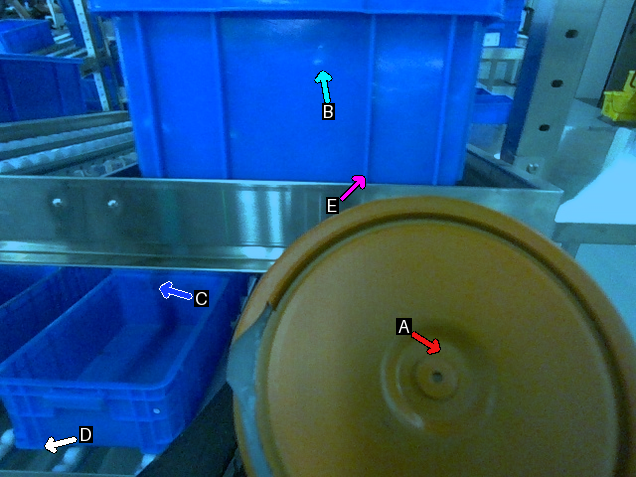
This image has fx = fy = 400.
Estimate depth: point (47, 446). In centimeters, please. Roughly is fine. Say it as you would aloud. seventy-five centimetres
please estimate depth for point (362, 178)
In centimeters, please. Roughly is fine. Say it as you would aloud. thirty-eight centimetres
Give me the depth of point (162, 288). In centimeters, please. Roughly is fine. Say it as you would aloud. one hundred seven centimetres
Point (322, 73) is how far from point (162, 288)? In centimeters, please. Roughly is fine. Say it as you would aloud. eighty-nine centimetres
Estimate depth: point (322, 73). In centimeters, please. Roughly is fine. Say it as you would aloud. thirty-four centimetres
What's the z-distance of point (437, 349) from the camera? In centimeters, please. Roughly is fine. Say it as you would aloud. nine centimetres
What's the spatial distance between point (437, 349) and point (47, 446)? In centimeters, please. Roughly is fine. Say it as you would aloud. ninety-three centimetres
